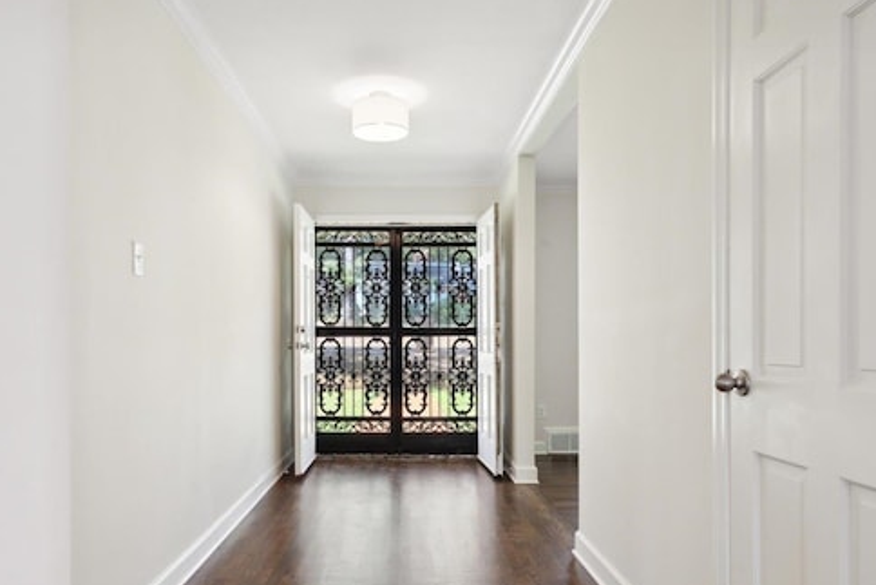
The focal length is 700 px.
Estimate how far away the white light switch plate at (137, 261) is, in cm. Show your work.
Edge pixels: (138, 241), (138, 276)
Real size ~ 12.1 cm
Apparent size = 276 - 241 = 35 px
Depth = focal length * real size / apparent size = 700 * 12.1 / 35 = 242.0 cm
